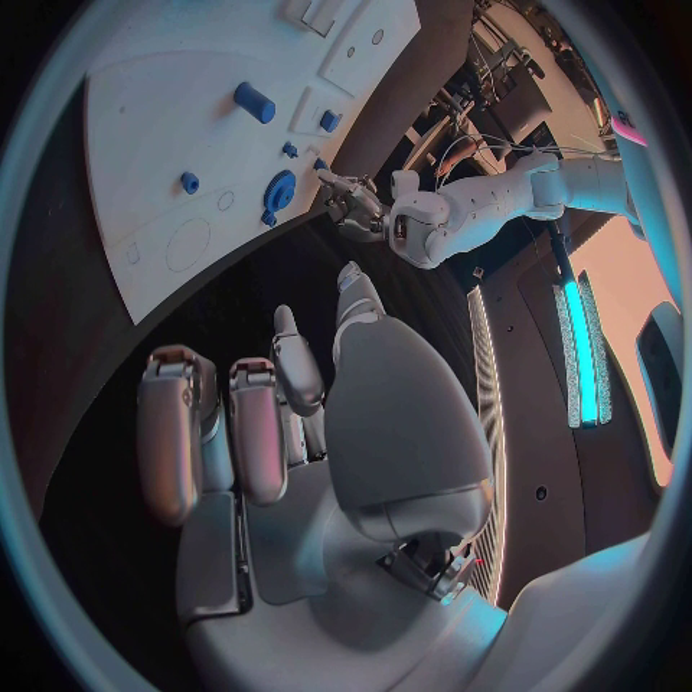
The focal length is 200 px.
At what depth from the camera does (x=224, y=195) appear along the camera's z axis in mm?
176

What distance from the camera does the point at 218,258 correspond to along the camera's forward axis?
246 mm

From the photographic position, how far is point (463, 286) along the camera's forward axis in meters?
2.37

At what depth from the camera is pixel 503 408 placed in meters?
1.14

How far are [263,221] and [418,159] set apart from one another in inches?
66.18

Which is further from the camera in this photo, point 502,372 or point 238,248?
point 502,372

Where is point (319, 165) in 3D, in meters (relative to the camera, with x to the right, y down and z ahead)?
(-0.039, -0.258, 0.287)

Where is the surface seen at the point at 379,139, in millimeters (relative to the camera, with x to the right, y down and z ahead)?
(106, -450, 406)

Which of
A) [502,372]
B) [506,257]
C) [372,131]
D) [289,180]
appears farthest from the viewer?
[506,257]

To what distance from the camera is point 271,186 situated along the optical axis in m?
0.23

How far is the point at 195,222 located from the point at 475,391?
74.80 inches

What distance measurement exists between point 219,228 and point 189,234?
0.05m

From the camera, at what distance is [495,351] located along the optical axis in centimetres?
149.9

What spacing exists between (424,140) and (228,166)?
1.66 metres

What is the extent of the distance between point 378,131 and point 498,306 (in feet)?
7.13

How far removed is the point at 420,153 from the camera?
3.880ft

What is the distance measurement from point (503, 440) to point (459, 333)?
87.2cm

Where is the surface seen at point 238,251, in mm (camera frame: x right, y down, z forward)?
(-181, -134, 299)

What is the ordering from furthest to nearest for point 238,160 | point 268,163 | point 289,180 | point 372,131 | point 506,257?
point 506,257 → point 372,131 → point 289,180 → point 268,163 → point 238,160

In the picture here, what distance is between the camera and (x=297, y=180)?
0.29m

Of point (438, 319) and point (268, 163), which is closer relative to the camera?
point (268, 163)

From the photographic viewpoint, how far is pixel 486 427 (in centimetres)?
117.0

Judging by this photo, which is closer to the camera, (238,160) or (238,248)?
(238,160)
